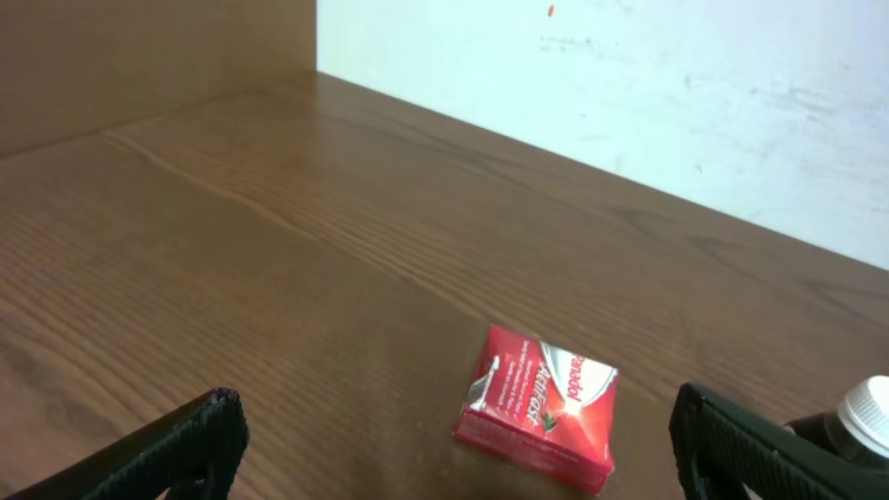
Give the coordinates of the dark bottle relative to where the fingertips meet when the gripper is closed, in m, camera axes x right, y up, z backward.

(0.174, -0.044, -0.099)

